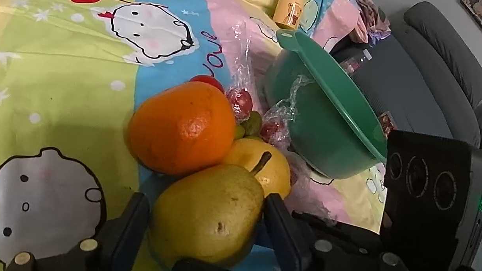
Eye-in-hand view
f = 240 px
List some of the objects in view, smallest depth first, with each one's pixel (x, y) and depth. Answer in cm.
1. yellow pear: [211, 214], 10.0 cm
2. orange fruit: [187, 128], 12.6 cm
3. yellow pear: [275, 177], 15.2 cm
4. green plastic basin: [334, 128], 20.1 cm
5. clear plastic bag: [274, 130], 22.1 cm
6. clear plastic bag: [306, 194], 22.9 cm
7. clear plastic bottle: [350, 65], 73.9 cm

